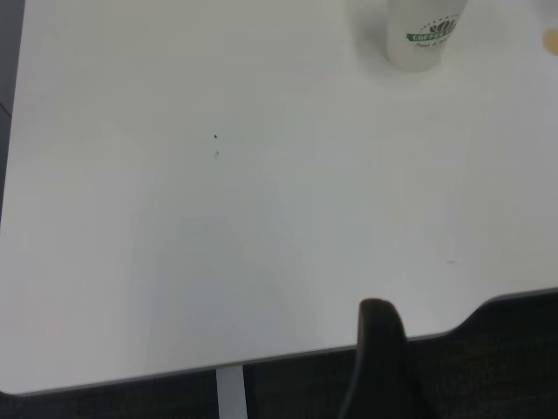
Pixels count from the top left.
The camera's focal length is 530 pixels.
<question>Where along the depth axis is pixel x=464, y=193, counting from the camera? Report lengths in cm. Leave out the unit.</question>
<answer>51.6</answer>
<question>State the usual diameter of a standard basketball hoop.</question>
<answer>About 46 cm (18 inches).</answer>
<question>Which is farther away in this picture, pixel x=522, y=334 or the cup seen at x=421, y=36?</question>
<answer>pixel x=522, y=334</answer>
<question>Give me the depth of pixel x=200, y=17. Report lengths in cm. Leave out the unit.</question>
<answer>63.7</answer>
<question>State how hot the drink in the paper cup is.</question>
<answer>Can't tell from a photo.</answer>
<question>What distance is pixel x=205, y=167 from the camera at? Report lengths in cm. Leave out the unit.</question>
<answer>54.5</answer>
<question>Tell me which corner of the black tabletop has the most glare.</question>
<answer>The tabletop is white, not black.</answer>
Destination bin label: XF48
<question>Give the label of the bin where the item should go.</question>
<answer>The item should go in the bin labelled XF48.</answer>
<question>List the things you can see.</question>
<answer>A white table, a white cup with a green and black printed logo, part of a round tan object at the right edge, and a dark shape at the bottom.</answer>
